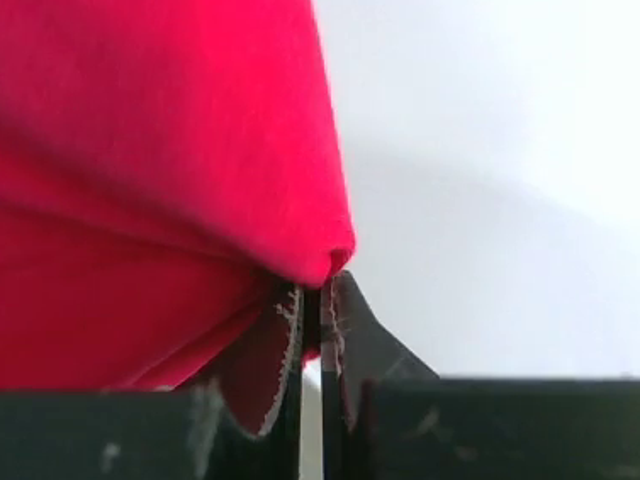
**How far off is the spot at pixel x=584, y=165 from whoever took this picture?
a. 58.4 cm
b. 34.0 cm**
a. 58.4 cm

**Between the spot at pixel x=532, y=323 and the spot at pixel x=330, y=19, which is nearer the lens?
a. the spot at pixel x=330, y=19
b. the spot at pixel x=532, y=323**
a. the spot at pixel x=330, y=19

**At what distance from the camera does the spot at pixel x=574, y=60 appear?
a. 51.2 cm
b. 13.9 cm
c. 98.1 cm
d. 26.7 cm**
a. 51.2 cm

